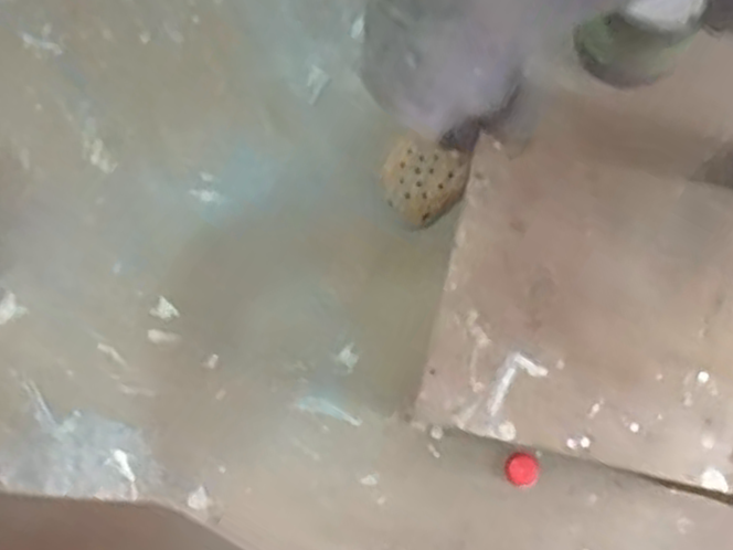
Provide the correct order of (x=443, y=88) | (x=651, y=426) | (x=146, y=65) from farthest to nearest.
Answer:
(x=146, y=65) → (x=651, y=426) → (x=443, y=88)

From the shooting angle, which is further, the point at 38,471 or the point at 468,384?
the point at 38,471

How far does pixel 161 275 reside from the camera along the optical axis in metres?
1.23

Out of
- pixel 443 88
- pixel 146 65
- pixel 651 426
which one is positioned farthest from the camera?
pixel 146 65

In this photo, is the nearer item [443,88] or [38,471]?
[443,88]

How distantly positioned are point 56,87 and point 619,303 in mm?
909

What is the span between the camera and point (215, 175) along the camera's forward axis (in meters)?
1.25

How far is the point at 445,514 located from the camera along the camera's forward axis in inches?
44.94

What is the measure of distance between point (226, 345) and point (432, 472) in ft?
1.11

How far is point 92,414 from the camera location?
119.4cm

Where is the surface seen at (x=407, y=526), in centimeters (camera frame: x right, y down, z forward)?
(5.6, 34.1, 113.9)

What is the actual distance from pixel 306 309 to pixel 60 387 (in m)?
0.36

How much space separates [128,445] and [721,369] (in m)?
0.78

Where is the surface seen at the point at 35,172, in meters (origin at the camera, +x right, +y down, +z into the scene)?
(-0.485, -0.150, 1.261)

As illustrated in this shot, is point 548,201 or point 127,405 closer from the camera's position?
point 548,201

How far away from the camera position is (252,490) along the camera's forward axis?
1.16 m

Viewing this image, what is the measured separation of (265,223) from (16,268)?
0.36 m

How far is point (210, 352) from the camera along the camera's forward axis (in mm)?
1195

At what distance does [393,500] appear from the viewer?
114.8cm

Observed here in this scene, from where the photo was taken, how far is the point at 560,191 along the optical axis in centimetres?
87.2

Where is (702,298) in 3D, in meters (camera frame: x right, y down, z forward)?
(0.342, 0.024, 0.837)

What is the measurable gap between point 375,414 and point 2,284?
0.57m

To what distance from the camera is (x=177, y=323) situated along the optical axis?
3.971ft
